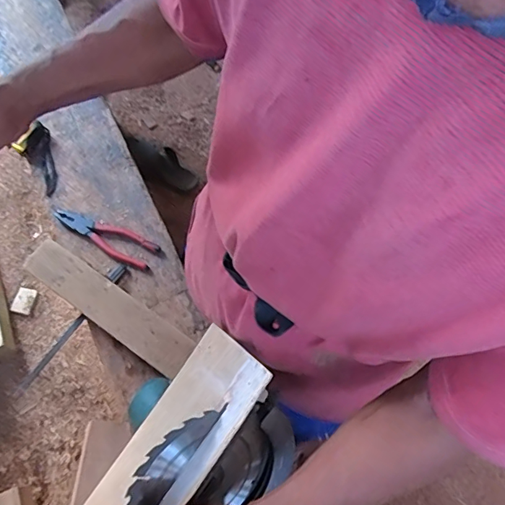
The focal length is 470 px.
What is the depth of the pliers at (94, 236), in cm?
81.4
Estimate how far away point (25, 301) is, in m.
0.917
